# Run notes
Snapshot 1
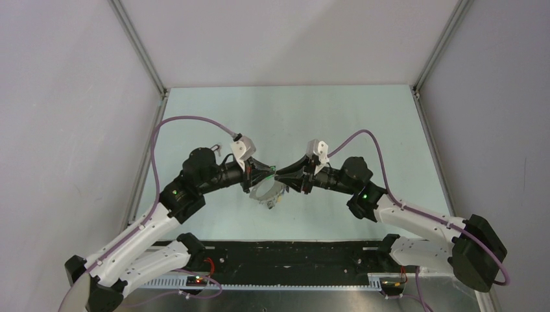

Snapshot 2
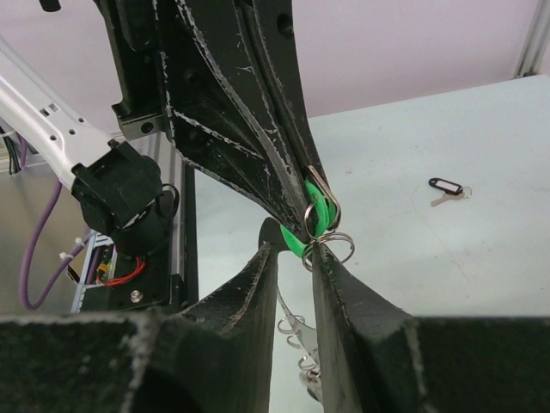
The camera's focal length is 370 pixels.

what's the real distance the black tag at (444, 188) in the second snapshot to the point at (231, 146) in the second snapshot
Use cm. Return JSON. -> {"answer_cm": 43.7}
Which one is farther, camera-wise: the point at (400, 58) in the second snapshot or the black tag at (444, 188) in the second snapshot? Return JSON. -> {"answer": "point at (400, 58) in the second snapshot"}
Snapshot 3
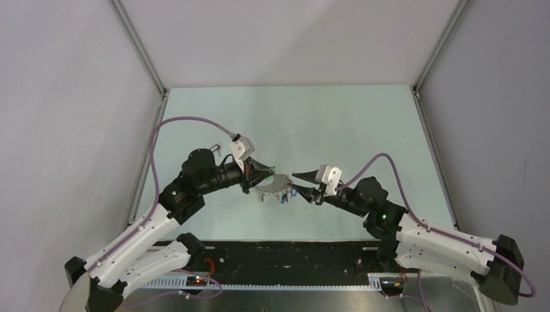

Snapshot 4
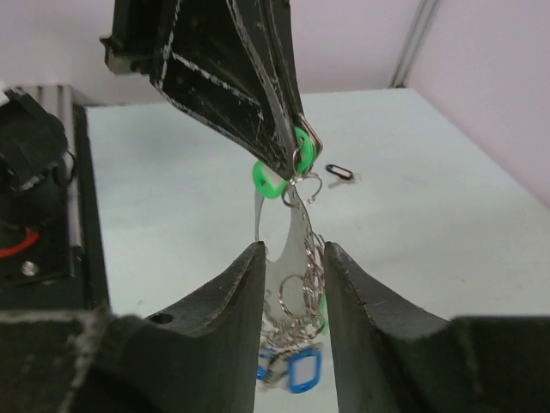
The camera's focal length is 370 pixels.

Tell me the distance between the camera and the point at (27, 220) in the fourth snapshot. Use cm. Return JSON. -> {"answer_cm": 42.2}
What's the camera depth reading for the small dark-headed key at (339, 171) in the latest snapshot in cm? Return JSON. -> {"answer_cm": 60.6}
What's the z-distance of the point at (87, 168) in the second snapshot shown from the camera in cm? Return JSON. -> {"answer_cm": 39.1}
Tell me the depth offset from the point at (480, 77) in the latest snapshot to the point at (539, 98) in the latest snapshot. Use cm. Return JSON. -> {"answer_cm": -9.7}
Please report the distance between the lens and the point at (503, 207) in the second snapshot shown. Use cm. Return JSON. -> {"answer_cm": 48.0}
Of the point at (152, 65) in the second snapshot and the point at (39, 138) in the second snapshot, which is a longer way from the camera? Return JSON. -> {"answer": "point at (39, 138) in the second snapshot"}
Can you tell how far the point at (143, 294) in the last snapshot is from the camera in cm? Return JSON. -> {"answer_cm": 41.3}
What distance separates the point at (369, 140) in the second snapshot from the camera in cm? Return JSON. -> {"answer_cm": 61.9}
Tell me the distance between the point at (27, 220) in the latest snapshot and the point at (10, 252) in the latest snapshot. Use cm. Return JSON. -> {"answer_cm": 3.8}
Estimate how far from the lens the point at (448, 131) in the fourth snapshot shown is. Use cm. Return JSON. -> {"answer_cm": 75.8}
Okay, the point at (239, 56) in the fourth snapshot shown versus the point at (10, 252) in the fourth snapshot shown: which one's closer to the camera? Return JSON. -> {"answer": "point at (239, 56) in the fourth snapshot shown"}
